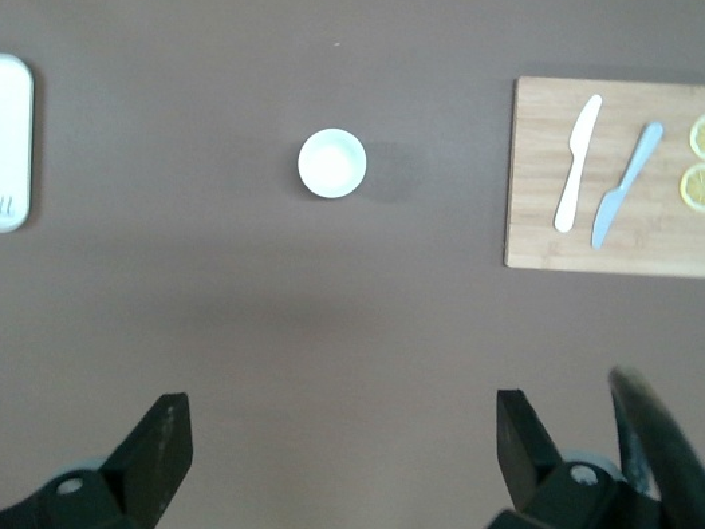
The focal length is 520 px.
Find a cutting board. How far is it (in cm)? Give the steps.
Location: (658, 235)
Edges: (638, 274), (648, 83)
Span in the image = √((648 - 638)² + (274 - 83)²) = 191 px
Real span ≈ 23.9 cm
Distance = focal length × real span / span in the image = 520 × 23.9 / 191 = 65.1 cm
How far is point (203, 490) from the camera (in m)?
0.676
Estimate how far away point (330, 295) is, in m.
0.664
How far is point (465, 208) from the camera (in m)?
0.657
